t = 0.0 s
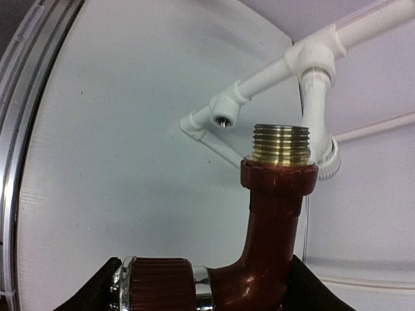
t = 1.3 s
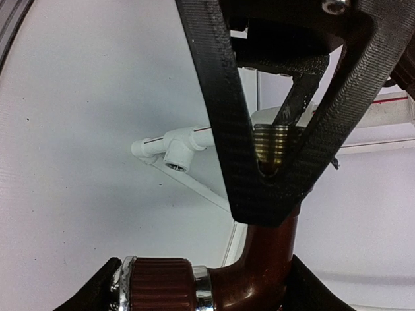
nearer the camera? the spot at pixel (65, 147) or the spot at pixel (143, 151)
The spot at pixel (65, 147).
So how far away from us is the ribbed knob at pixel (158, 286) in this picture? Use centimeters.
6.3 cm.
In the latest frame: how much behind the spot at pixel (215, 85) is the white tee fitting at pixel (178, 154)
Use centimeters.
22.3 cm.
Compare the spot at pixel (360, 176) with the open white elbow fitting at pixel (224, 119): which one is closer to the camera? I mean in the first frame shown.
The open white elbow fitting at pixel (224, 119).
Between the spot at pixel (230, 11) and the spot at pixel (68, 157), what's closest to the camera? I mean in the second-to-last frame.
The spot at pixel (68, 157).
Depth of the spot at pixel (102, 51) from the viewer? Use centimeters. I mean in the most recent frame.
36.6 cm.
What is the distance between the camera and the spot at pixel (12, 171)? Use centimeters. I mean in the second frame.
25.0 cm.
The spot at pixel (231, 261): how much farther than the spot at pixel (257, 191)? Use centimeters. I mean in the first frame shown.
38.1 cm.
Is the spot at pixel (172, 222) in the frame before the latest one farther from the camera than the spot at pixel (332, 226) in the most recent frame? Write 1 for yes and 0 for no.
0
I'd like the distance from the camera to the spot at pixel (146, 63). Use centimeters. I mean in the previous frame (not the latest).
42.1 cm.
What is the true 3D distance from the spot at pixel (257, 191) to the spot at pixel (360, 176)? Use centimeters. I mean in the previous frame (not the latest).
63.6 cm.
